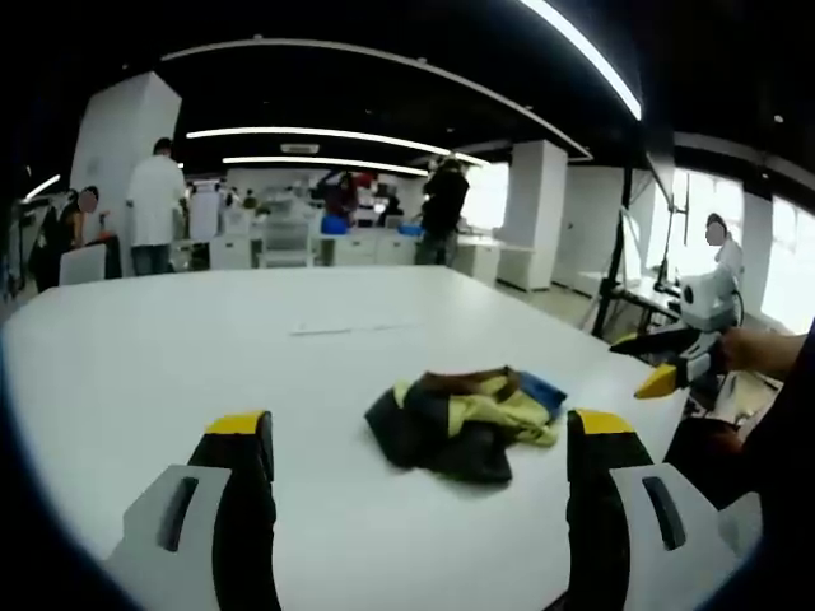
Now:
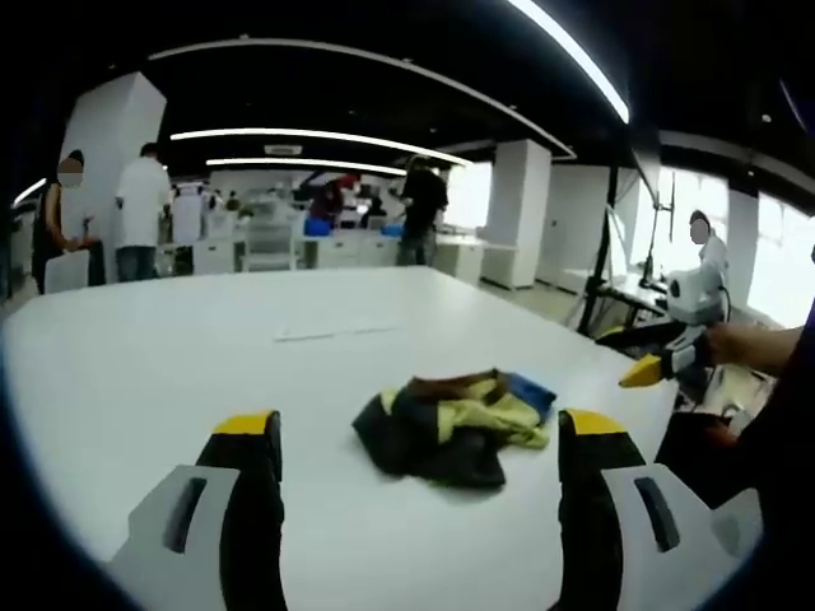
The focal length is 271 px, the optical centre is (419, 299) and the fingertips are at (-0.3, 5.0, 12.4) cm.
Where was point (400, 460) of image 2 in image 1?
[411, 453]
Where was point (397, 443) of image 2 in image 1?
[408, 437]
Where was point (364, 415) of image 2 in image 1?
[377, 407]
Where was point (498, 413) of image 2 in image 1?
[508, 409]
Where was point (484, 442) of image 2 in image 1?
[493, 437]
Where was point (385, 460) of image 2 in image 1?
[396, 452]
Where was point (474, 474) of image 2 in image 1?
[484, 469]
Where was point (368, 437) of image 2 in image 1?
[380, 429]
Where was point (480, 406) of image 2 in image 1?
[491, 402]
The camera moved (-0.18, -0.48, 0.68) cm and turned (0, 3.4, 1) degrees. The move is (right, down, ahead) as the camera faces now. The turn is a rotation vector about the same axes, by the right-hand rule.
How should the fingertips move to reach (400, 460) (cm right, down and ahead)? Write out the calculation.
Match in image 1: (411, 453)
Lens distortion: too large to triangulate
Estimated depth ≈ 24.5 cm
Right of the camera ≈ -1.9 cm
Down from the camera ≈ 16.7 cm
From the fingertips = (right, down, depth) − fingertips = (-1.9, 16.7, 24.5) − (-0.3, 5.0, 12.4) = (-1.6, 11.7, 12.1) cm
Would closing now pinch that exact spot? no
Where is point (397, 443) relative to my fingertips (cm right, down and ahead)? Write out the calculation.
Match in image 1: (408, 437)
Lens distortion: small
Without the rotation = (408, 437) rotated by (0, -3.4, -1) degrees = (394, 438)
Disparity in y = 438 − 443 = -5 px, too small to triangulate
Estimated depth ≈ 25.7 cm
Right of the camera ≈ -2.3 cm
Down from the camera ≈ 15.3 cm
From the fingertips = (right, down, depth) − fingertips = (-2.3, 15.3, 25.7) − (-0.3, 5.0, 12.4) = (-2.0, 10.3, 13.3) cm
Would closing now pinch that exact spot? no
